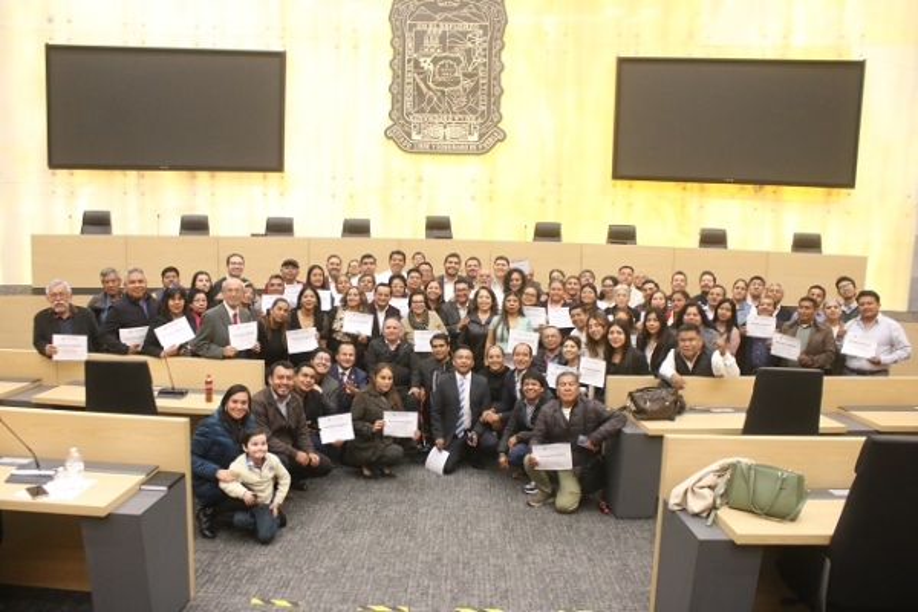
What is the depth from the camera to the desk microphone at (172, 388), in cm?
563.3
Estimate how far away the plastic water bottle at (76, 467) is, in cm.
364.5
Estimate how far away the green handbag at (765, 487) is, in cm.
339.3
